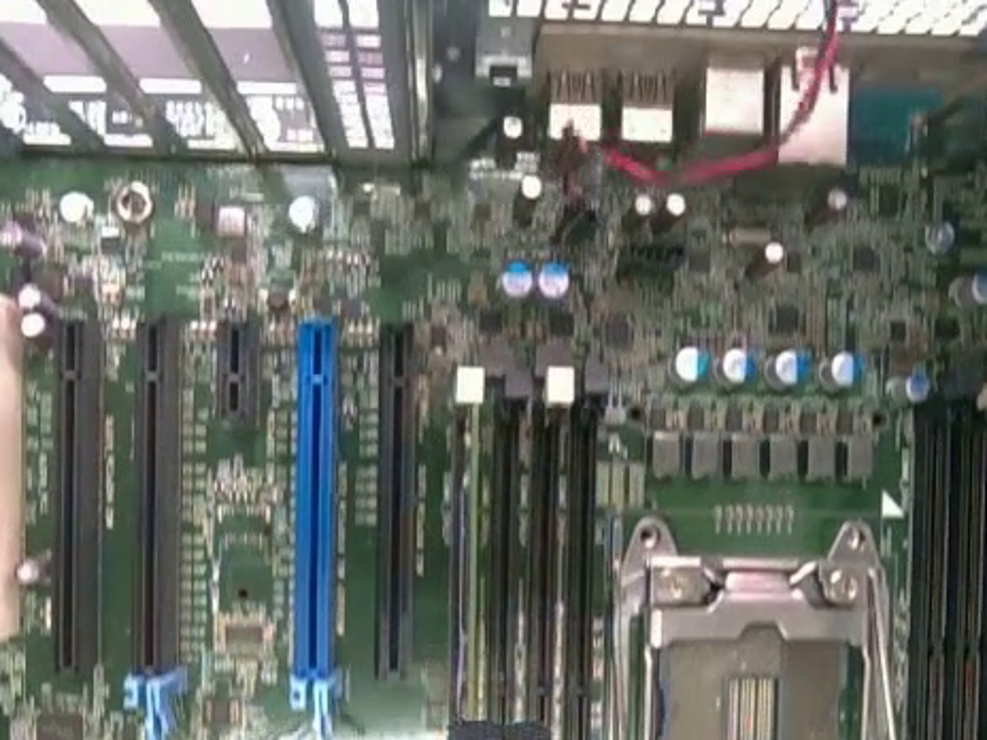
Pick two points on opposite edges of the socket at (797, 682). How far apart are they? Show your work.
Actual size: about 6.7 cm
Endpoints: (645, 682), (888, 682)
Size in the image = 888 - 645 = 243 px
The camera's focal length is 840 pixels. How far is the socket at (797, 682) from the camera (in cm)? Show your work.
Depth = focal length * actual size / size in the image = 840 * 6.7 / 243 = 23.2 cm
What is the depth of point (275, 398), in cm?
21.9
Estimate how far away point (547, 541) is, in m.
0.22
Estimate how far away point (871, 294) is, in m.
0.23
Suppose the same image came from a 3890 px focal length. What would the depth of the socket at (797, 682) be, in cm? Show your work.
Depth = focal length * actual size / size in the image = 3890 * 6.7 / 243 = 107.3 cm
